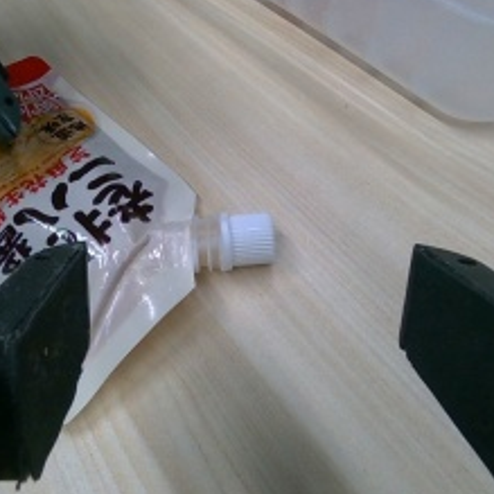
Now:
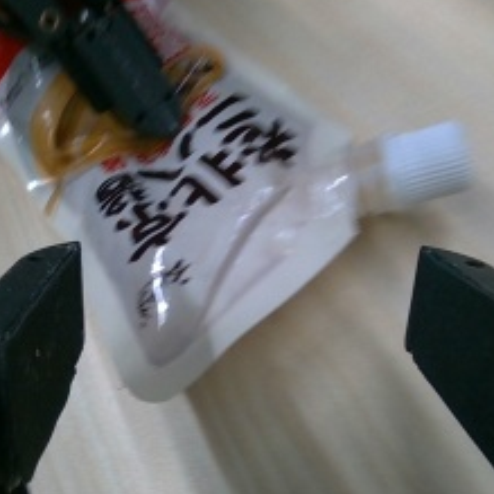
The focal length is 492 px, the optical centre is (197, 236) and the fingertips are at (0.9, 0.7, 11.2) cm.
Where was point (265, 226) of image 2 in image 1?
[128, 275]
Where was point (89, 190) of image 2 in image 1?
out of view
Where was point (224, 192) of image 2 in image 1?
[98, 248]
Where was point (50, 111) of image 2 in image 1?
out of view
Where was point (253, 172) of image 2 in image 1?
[119, 229]
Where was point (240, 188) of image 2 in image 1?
[110, 244]
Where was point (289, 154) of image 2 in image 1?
[148, 209]
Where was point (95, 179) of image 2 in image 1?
out of view
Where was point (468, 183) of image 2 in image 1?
[276, 256]
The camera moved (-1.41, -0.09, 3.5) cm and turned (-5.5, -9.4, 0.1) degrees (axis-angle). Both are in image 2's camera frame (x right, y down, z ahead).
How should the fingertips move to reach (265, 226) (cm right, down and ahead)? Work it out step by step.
In image 1: (128, 275)
Lens distortion: small
With the camera's turn undone = (128, 275) rotated by (5.5, 9.4, -0.1) degrees = (209, 227)
Parallax in x = 209 − 265 = -56 px
Pixels from centre = 209 − 197 = 12 px
Depth = (focal length × move right − pixels from centre × move ahead) / parallax = (492 × (-1.41) − 12 × 3.5) / (-56) = (-693.72 − 42) / (-56) = -735.72 / (-56) = 13.1 cm
Right of the camera = (x − centre x) × depth / focal length = (265 − 197) × 13.1 / 492 = 1.8 cm
Down from the camera = (y − centre y) × depth / focal length = (226 − 236) × 13.1 / 492 = -0.3 cm
Offset = (right, down, depth) − fingertips = (1.8, -0.3, 13.1) − (0.9, 0.7, 11.2) = (0.9, -1.0, 1.9) cm
Between the fingers? no
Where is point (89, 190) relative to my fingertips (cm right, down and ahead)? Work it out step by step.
In image 1: out of view, so can't triangulate
Estimated depth ≈ 15.2 cm
Right of the camera = (x − centre x) × depth / focal length = (89 − 197) × 15.2 / 492 = -3.3 cm
Down from the camera = (y − centre y) × depth / focal length = (190 − 236) × 15.2 / 492 = -1.4 cm
Offset = (right, down, depth) − fingertips = (-3.3, -1.4, 15.2) − (0.9, 0.7, 11.2) = (-4.2, -2.1, 4.0) cm
Between the fingers? no
